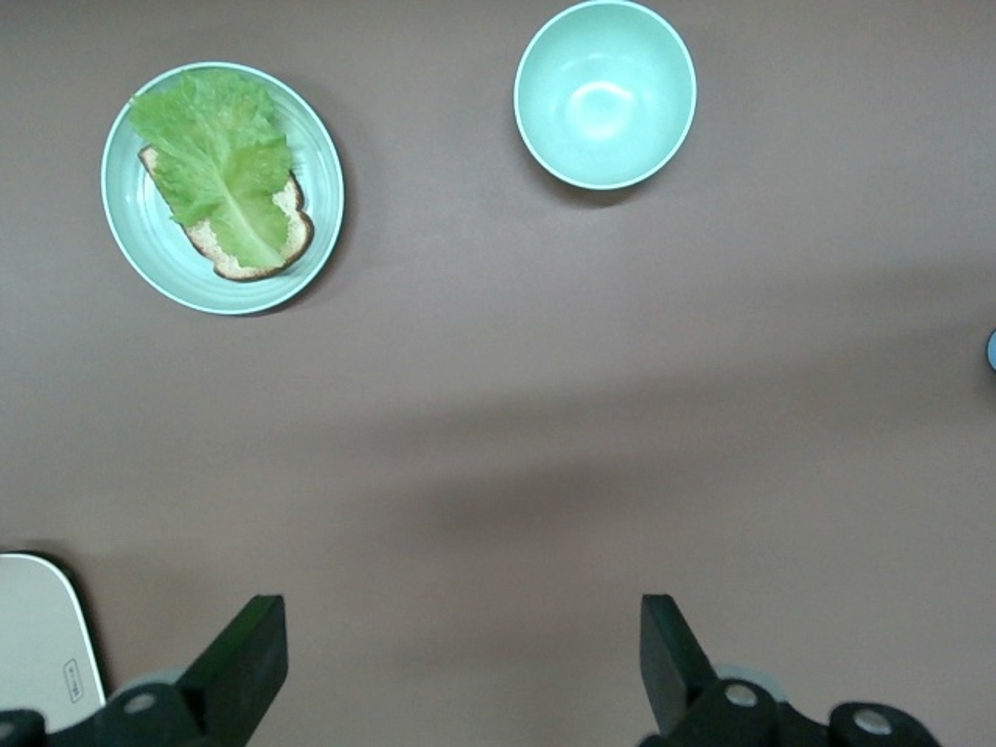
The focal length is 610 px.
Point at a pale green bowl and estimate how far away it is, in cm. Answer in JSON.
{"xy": [607, 73], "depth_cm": 48.0}
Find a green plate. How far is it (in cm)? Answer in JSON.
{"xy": [157, 248], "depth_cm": 50.9}
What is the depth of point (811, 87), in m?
0.49
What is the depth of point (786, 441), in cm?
53.5
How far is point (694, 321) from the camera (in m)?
0.52
